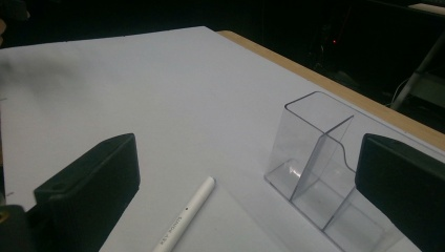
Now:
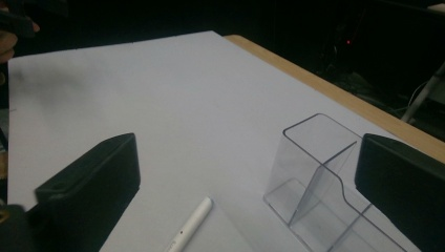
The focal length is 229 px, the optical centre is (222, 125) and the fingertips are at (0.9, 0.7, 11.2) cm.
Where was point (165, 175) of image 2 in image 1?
[166, 159]
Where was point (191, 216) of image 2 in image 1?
[195, 194]
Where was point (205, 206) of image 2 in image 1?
[208, 184]
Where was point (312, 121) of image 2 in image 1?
[311, 97]
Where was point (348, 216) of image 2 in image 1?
[345, 191]
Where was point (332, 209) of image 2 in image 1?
[329, 185]
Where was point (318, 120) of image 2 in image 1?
[317, 96]
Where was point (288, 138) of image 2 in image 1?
[290, 111]
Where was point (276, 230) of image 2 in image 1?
[278, 205]
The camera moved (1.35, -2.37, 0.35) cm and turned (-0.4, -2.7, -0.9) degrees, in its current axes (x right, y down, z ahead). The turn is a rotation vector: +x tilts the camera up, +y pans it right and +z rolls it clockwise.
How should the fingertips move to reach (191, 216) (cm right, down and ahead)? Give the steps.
Match in image 1: (195, 194)
Lens distortion: small
Corrected for the turn = (195, 194) rotated by (0.4, 2.7, 0.9) degrees = (205, 192)
Shift in y = 192 − 216 = -24 px
Pixels from centre = 192 − 125 = 67 px
Depth = (focal length × move down − pixels from centre × move ahead) / shift = (229 × (-2.37) − 67 × 0.35) / (-24) = (-542.73 − 23.45) / (-24) = -566.18 / (-24) = 23.6 cm
Right of the camera = (x − centre x) × depth / focal length = (191 − 222) × 23.6 / 229 = -3.2 cm
Down from the camera = (y − centre y) × depth / focal length = (216 − 125) × 23.6 / 229 = 9.4 cm
Offset = (right, down, depth) − fingertips = (-3.2, 9.4, 23.6) − (0.9, 0.7, 11.2) = (-4.1, 8.7, 12.4) cm
Between the fingers? no
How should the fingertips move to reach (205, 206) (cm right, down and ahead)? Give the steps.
Match in image 1: (208, 184)
Lens distortion: small
Corrected for the turn = (208, 184) rotated by (0.4, 2.7, 0.9) degrees = (218, 182)
Shift in y = 182 − 206 = -24 px
Pixels from centre = 182 − 125 = 57 px
Depth = (focal length × move down − pixels from centre × move ahead) / shift = (229 × (-2.37) − 57 × 0.35) / (-24) = (-542.73 − 19.95) / (-24) = -562.68 / (-24) = 23.4 cm
Right of the camera = (x − centre x) × depth / focal length = (205 − 222) × 23.4 / 229 = -1.7 cm
Down from the camera = (y − centre y) × depth / focal length = (206 − 125) × 23.4 / 229 = 8.3 cm
Offset = (right, down, depth) − fingertips = (-1.7, 8.3, 23.4) − (0.9, 0.7, 11.2) = (-2.6, 7.6, 12.2) cm
Between the fingers? no
